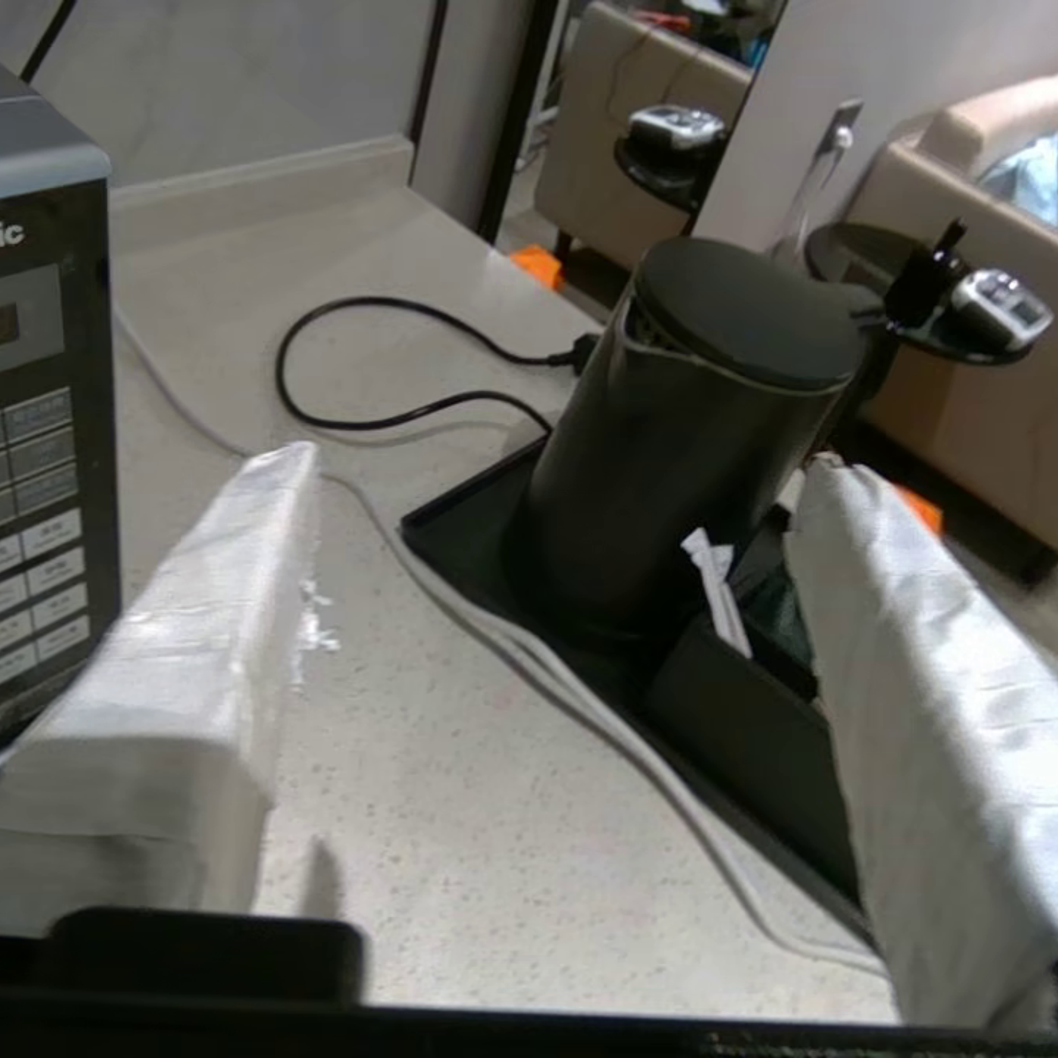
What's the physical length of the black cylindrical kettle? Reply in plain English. In the real world, the longest dimension of the black cylindrical kettle is about 0.224 m.
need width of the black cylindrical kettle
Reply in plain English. The width across the black cylindrical kettle works out to 0.111 m.
